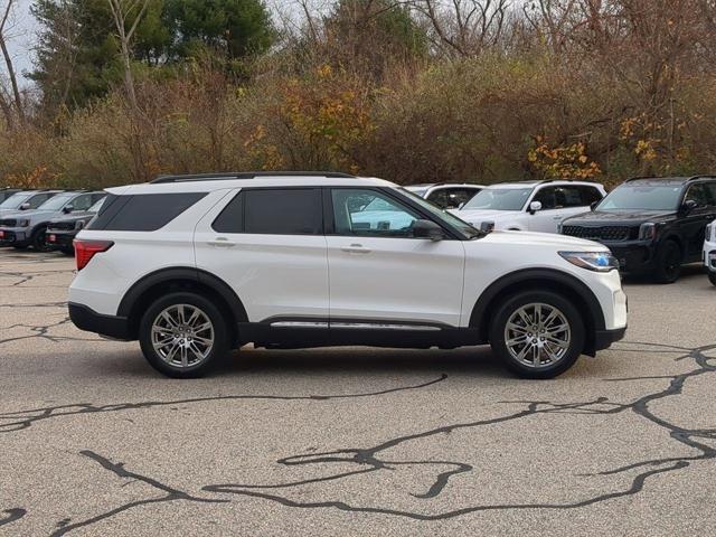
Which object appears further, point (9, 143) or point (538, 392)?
point (9, 143)

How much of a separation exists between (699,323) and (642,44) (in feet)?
44.1

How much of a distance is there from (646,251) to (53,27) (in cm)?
4638

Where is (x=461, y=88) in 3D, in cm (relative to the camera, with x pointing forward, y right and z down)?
(2602, 297, -515)

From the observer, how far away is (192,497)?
16.3 feet

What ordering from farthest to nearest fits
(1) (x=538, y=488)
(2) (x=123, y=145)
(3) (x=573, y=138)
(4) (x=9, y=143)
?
1. (4) (x=9, y=143)
2. (2) (x=123, y=145)
3. (3) (x=573, y=138)
4. (1) (x=538, y=488)

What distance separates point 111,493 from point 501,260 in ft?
13.1

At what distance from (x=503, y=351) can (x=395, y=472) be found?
2665 mm

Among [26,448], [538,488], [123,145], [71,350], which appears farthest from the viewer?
[123,145]

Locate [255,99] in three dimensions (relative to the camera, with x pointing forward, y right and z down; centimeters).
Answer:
(3066, -346, -573)

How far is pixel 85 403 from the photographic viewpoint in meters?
7.21

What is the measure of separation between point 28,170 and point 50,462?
37.2m

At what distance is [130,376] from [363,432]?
2.92 metres

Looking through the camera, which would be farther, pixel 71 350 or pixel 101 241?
pixel 71 350

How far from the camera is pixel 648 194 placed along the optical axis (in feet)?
52.4

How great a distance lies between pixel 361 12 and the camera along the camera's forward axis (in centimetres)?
4172

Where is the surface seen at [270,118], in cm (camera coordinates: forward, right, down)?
(2861, -277, -474)

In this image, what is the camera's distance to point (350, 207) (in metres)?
8.06

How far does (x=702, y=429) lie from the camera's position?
614 centimetres

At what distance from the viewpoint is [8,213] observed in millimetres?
26219

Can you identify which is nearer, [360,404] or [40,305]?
[360,404]

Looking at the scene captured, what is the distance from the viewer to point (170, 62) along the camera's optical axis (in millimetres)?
50938

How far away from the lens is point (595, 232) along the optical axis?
1499 cm
